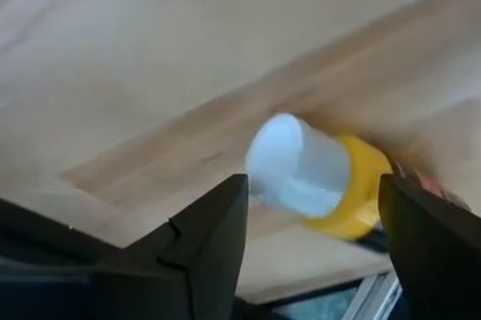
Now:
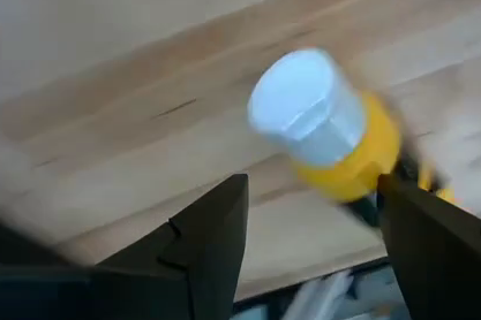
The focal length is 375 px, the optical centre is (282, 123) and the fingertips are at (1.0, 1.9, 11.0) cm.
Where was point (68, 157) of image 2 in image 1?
[132, 197]
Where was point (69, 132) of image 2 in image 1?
[129, 181]
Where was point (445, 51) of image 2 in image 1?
[457, 89]
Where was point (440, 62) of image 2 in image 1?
[453, 99]
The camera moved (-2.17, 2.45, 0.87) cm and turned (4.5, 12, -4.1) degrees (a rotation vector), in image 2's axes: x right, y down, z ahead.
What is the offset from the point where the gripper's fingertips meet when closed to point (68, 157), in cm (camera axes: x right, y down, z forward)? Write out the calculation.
In image 1: (132, 197)
Lens distortion: small
Corrected for the turn = (132, 197) rotated by (-4.5, -12, 4.1) degrees = (20, 224)
Disparity in y = 224 - 157 = 67 px
Pixels from centre = 224 - 123 = 101 px
Depth = (focal length · move down - pixels from centre · move ahead) / disparity = (375 · 2.45 - 101 · 0.87) / 67 = (918.75 - 87.87) / 67 = 830.88 / 67 = 12.4 cm
Right of the camera = (x - centre x) · depth / focal length = (68 - 282) · 12.4 / 375 = -7.1 cm
Down from the camera = (y - centre y) · depth / focal length = (157 - 123) · 12.4 / 375 = 1.1 cm
From the fingertips = (right, down, depth) - fingertips = (-7.1, 1.1, 12.4) - (1.0, 1.9, 11.0) = (-8.1, -0.8, 1.4) cm
Would the fingertips close on that exact spot? no
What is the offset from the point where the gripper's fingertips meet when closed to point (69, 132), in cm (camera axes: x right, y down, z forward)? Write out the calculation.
In image 1: (129, 181)
Lens distortion: small
Corrected for the turn = (129, 181) rotated by (-4.5, -12, 4.1) degrees = (18, 205)
Disparity in y = 205 - 132 = 73 px
Pixels from centre = 205 - 123 = 82 px
Depth = (focal length · move down - pixels from centre · move ahead) / disparity = (375 · 2.45 - 82 · 0.87) / 73 = (918.75 - 71.34) / 73 = 847.41 / 73 = 11.6 cm
Right of the camera = (x - centre x) · depth / focal length = (69 - 282) · 11.6 / 375 = -6.6 cm
Down from the camera = (y - centre y) · depth / focal length = (132 - 123) · 11.6 / 375 = 0.3 cm
From the fingertips = (right, down, depth) - fingertips = (-6.6, 0.3, 11.6) - (1.0, 1.9, 11.0) = (-7.6, -1.6, 0.6) cm
Would the fingertips close on that exact spot? no
